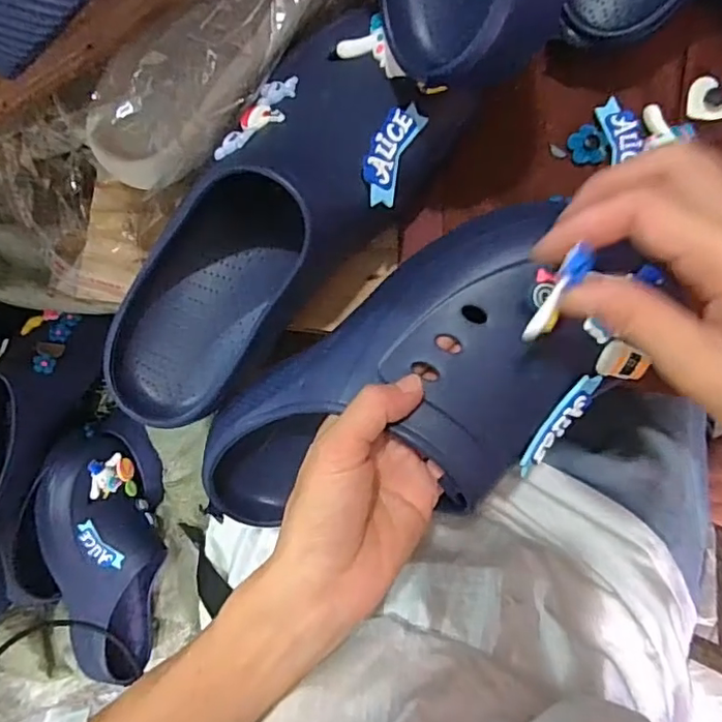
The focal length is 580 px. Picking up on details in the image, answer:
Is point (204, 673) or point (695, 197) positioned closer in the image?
point (695, 197)

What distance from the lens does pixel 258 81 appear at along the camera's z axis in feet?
1.084

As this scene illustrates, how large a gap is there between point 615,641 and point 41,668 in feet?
2.284

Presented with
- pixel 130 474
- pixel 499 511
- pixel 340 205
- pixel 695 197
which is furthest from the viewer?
pixel 130 474

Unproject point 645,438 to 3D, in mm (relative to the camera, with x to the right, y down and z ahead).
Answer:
(233, 62, 491)

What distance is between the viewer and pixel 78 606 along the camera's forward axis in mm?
662

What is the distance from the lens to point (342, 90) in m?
0.340

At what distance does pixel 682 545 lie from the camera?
19.82 inches

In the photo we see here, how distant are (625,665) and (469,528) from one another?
147 mm

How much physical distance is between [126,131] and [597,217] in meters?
0.287

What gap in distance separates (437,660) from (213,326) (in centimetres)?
23.6

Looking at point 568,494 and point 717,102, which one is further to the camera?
point 568,494

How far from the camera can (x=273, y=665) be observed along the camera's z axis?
0.893 feet

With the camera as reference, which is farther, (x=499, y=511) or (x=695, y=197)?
(x=499, y=511)

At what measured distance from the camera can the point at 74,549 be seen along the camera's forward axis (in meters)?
0.651

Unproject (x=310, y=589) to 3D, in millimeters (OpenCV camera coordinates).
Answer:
(-22, 98, 257)

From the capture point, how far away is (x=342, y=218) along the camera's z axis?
37.3 cm

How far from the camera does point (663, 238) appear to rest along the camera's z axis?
0.684ft

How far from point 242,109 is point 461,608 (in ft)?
1.121

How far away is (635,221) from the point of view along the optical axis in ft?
0.699

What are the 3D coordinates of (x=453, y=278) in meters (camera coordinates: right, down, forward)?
(0.048, -0.043, 0.306)

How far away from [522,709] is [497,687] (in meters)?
0.016

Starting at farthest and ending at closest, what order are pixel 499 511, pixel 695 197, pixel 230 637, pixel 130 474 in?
pixel 130 474
pixel 499 511
pixel 230 637
pixel 695 197
